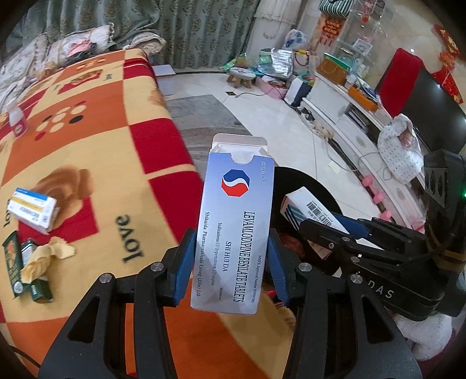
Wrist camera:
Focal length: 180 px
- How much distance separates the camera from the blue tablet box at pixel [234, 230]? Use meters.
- Depth: 0.105 m.
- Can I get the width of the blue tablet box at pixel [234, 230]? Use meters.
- I'd say 0.043 m.
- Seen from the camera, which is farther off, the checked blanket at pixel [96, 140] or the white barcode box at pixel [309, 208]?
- The checked blanket, by depth.
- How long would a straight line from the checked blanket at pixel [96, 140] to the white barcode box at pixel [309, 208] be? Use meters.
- Best guess: 0.320 m.
